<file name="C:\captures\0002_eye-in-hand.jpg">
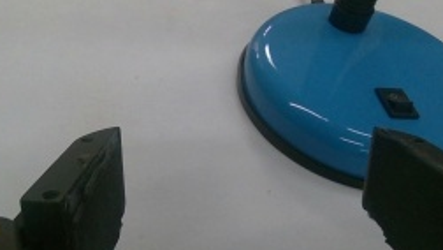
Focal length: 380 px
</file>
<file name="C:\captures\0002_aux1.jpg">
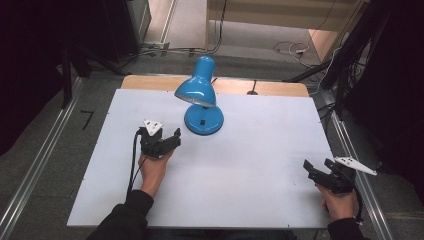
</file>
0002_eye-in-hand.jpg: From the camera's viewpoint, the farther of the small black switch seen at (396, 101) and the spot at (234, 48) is the spot at (234, 48).
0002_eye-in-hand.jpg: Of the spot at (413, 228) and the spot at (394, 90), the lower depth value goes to the spot at (413, 228).
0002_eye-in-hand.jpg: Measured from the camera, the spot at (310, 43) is 23 cm away.
